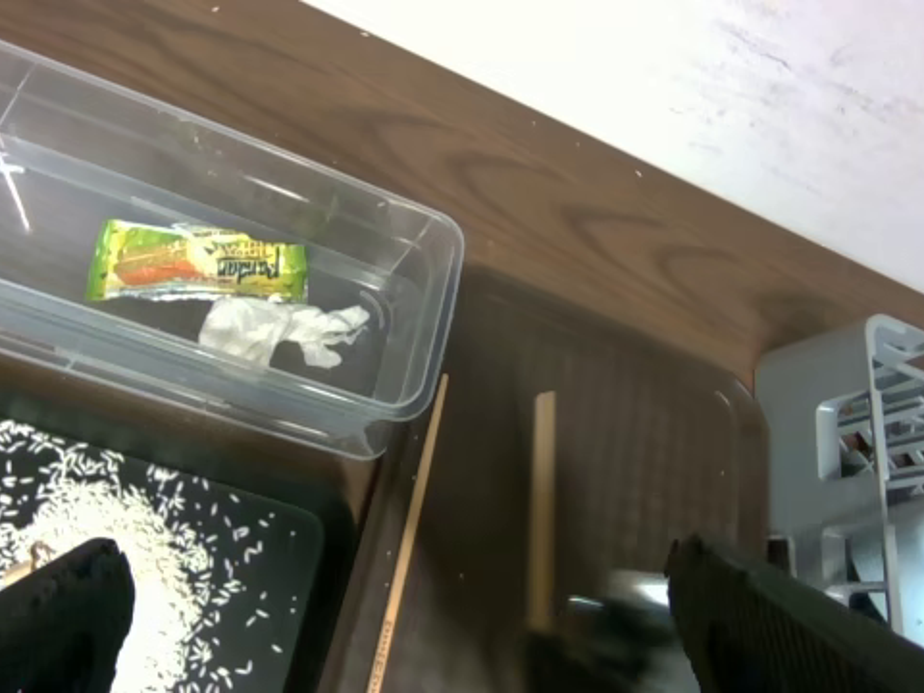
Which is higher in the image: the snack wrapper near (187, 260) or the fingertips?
The snack wrapper near (187, 260).

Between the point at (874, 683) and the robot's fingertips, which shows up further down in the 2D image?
The point at (874, 683).

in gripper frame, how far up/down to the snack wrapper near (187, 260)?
Down: 57 mm.

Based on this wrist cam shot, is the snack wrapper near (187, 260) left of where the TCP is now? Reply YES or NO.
YES.

